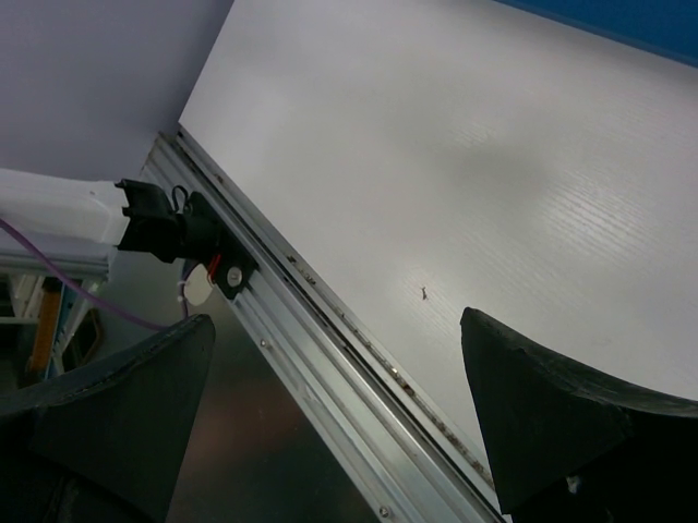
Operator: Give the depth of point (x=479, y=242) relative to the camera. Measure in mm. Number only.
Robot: 390
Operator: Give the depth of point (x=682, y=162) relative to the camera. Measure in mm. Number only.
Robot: 306
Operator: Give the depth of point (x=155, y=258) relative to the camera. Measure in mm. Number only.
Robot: 730
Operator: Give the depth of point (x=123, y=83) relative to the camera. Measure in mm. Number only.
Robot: 693
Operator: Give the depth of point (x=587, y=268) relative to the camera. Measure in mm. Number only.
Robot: 335
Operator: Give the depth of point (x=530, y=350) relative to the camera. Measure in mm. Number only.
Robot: 101
